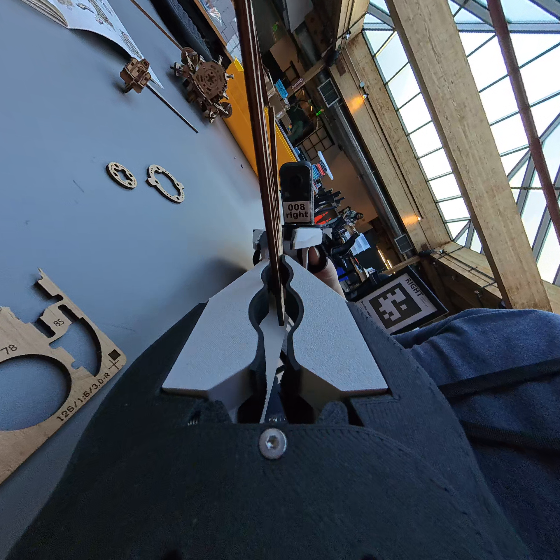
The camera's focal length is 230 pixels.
**Question:** How far apart are the thin wooden sheet @ (257, 106) and the assembled wooden model @ (209, 83) in real space, point to point?
A: 4.7 inches
B: 9.2 inches
C: 2.4 inches
D: 18.0 inches
**Answer:** D

**Question:** How far apart are the thin rod @ (173, 109) and the booklet @ (91, 18) in real space, point to point?
A: 16.6 inches
B: 4.4 inches
C: 8.5 inches
D: 32.2 inches
**Answer:** B

**Question:** How far apart are the spot at (436, 120) and the grey table @ (136, 242) in real space, point to point?
A: 96.4 inches
B: 67.6 inches
C: 137.4 inches
D: 195.9 inches
**Answer:** D

**Question:** How far apart are the spot at (217, 37) and the spot at (442, 141) in real space, point to point?
A: 49.6 inches
B: 139.8 inches
C: 83.3 inches
**Answer:** B

**Question:** How far apart are the spot at (180, 274) and the spot at (273, 115) in real space, point to point?
A: 8.1 inches
B: 5.2 inches
**Answer:** B

**Question:** How far apart are the spot at (487, 413) and the spot at (486, 17) in real space, point to point?
A: 270.4 inches
B: 138.9 inches
**Answer:** A

